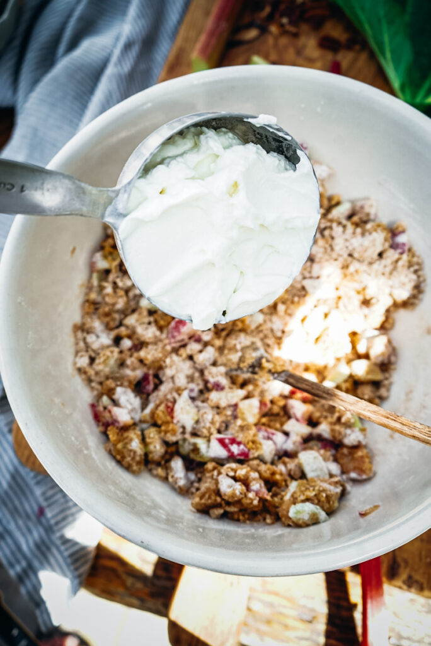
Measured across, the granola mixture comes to 6 inches.
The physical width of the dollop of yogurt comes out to 3 inches.
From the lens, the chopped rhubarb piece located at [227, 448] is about 12 inches away.
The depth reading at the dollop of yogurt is 11 inches.
